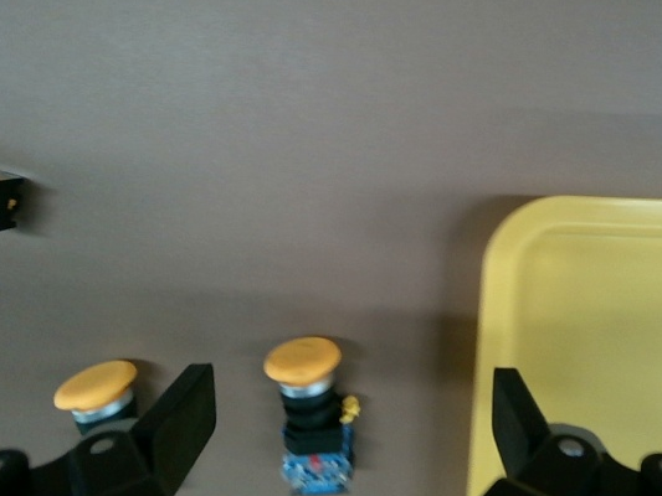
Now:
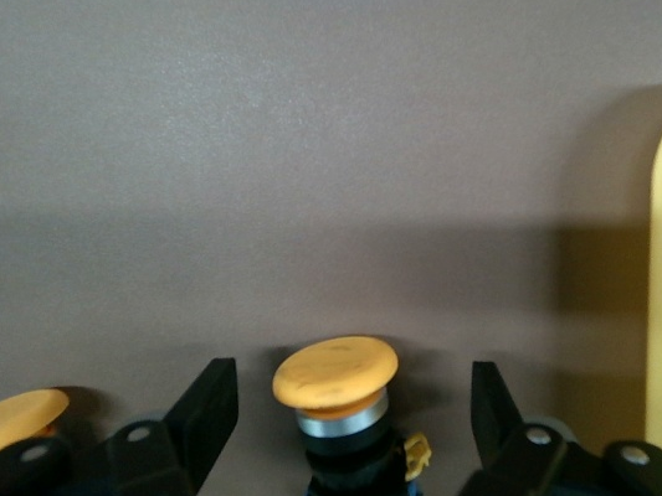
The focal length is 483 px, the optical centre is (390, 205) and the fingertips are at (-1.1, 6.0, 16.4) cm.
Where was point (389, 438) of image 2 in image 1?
[333, 398]
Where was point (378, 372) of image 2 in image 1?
[328, 363]
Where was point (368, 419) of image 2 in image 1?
[321, 389]
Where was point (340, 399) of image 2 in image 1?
[304, 377]
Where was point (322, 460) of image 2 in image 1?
[293, 410]
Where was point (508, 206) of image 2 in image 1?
[409, 280]
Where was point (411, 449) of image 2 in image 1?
[346, 404]
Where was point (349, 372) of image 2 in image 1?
[310, 362]
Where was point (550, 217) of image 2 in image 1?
[434, 293]
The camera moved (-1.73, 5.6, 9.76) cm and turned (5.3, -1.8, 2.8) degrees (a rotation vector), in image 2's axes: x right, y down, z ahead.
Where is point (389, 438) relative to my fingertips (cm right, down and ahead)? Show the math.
Match in image 1: (333, 398)
Lens distortion: small
With the camera's turn undone = (333, 398) rotated by (-5.3, 1.8, -2.8) degrees = (357, 454)
Disparity in x = 357 - 389 = -32 px
Pixels from centre = 357 - 390 = -33 px
Depth = (focal length * move right - pixels from centre * move ahead) / disparity = (483 * (-1.73) - (-33) * 9.76) / (-32) = (-835.59 - (-322.08)) / (-32) = -513.51 / (-32) = 16.0 cm
Right of the camera = (x - centre x) * depth / focal length = (389 - 390) * 16.0 / 483 = 0.0 cm
Down from the camera = (y - centre y) * depth / focal length = (438 - 205) * 16.0 / 483 = 7.7 cm
From the fingertips = (right, down, depth) - fingertips = (0.0, 7.7, 16.0) - (-1.1, 6.0, 16.4) = (1.1, 1.7, -0.4) cm
If I closed now, would that point be between the fingertips? no
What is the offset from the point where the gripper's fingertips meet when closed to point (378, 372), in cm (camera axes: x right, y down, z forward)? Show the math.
Match in image 1: (328, 363)
Lens distortion: small
With the camera's turn undone = (328, 363) rotated by (-5.3, 1.8, -2.8) degrees = (351, 416)
Disparity in y = 416 - 372 = 44 px
Pixels from centre = 416 - 205 = 211 px
Depth = (focal length * move down - pixels from centre * move ahead) / disparity = (483 * 5.6 - 211 * 9.76) / 44 = (2704.8 - 2059.36) / 44 = 645.44 / 44 = 14.7 cm
Right of the camera = (x - centre x) * depth / focal length = (378 - 390) * 14.7 / 483 = -0.4 cm
Down from the camera = (y - centre y) * depth / focal length = (372 - 205) * 14.7 / 483 = 5.1 cm
From the fingertips = (right, down, depth) - fingertips = (-0.4, 5.1, 14.7) - (-1.1, 6.0, 16.4) = (0.7, -0.9, -1.7) cm
If I closed now, would that point be between the fingertips? maybe
